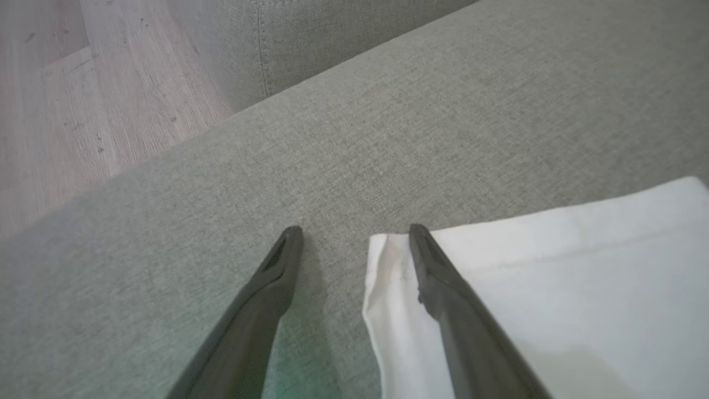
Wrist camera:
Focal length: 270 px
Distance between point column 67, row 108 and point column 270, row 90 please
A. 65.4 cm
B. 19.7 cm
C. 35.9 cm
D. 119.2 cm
A.
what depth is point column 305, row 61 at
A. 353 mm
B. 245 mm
B.
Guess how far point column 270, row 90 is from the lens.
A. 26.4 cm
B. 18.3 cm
A.
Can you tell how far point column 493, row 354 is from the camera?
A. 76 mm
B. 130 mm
A.
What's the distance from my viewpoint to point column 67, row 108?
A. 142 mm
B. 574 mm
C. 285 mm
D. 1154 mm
B.
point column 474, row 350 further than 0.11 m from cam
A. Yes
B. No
B.
